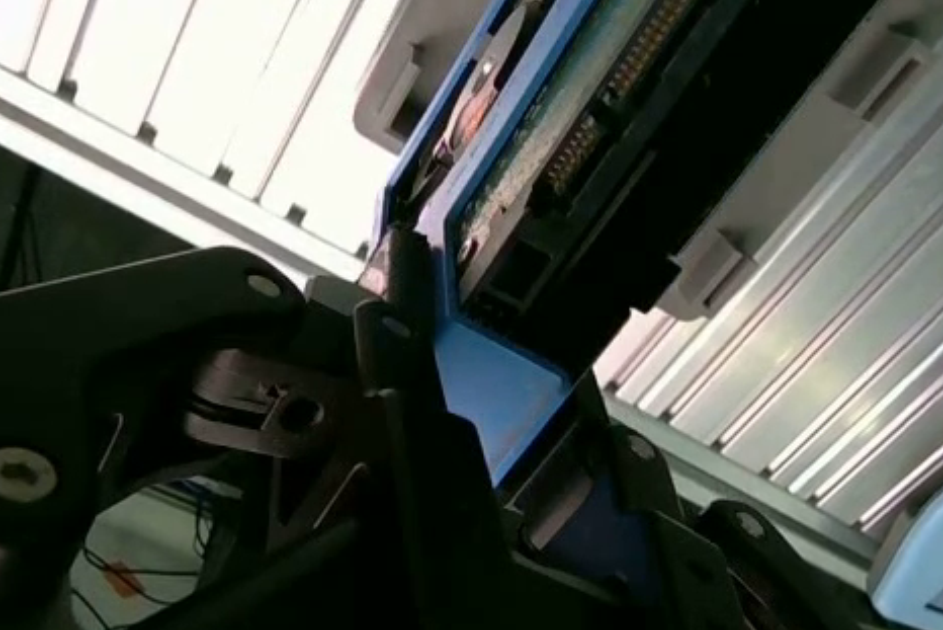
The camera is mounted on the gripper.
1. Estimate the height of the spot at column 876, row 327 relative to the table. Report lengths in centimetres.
0 cm.
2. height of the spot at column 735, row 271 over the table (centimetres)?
3 cm.
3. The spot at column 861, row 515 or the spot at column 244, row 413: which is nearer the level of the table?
The spot at column 861, row 515.
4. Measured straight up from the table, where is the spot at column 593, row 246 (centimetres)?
26 cm.
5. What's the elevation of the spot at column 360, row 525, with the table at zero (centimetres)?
32 cm.
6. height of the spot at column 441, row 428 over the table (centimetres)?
31 cm.
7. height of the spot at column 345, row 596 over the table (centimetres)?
33 cm.
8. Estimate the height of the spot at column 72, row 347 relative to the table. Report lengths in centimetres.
31 cm.
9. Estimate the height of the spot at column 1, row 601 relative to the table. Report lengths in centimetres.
34 cm.
